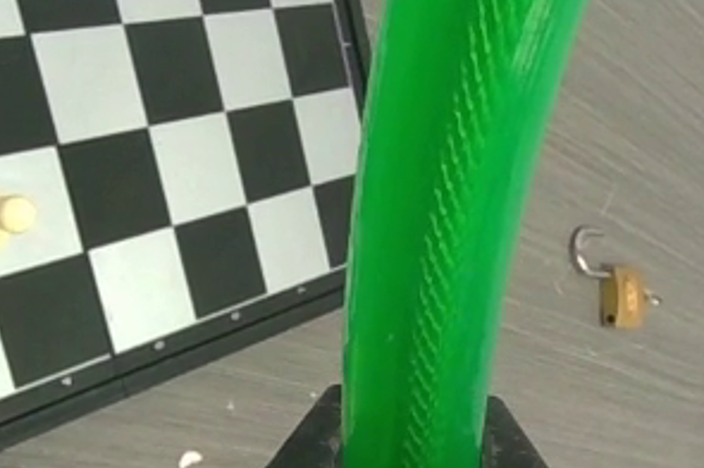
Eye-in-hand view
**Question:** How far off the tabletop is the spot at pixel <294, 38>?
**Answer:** Its height is 0.8 inches.

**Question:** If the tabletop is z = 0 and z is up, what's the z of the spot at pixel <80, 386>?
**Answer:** Its height is 0.8 inches.

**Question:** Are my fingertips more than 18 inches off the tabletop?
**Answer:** No.

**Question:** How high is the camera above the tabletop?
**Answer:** The camera is at 12.8 inches.

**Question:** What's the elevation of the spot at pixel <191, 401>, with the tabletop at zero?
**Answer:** Its height is 0.0 inches.

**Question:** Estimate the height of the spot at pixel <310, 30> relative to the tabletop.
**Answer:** It's 0.8 inches up.

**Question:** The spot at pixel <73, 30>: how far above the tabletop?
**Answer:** Its height is 0.8 inches.

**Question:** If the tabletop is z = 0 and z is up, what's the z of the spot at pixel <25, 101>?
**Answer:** It's 0.8 inches up.

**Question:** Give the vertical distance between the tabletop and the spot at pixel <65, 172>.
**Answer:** It's 0.8 inches up.

